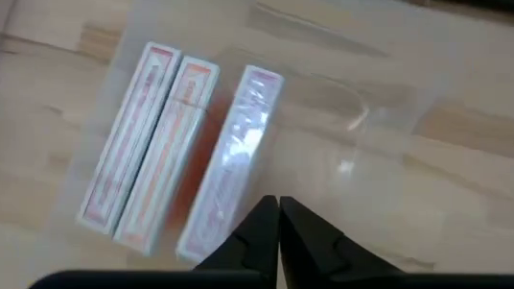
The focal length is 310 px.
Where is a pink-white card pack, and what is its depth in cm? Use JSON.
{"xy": [216, 205], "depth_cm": 13.7}
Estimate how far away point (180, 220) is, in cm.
20.9
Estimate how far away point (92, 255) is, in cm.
21.1
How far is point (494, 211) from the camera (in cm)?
19.7
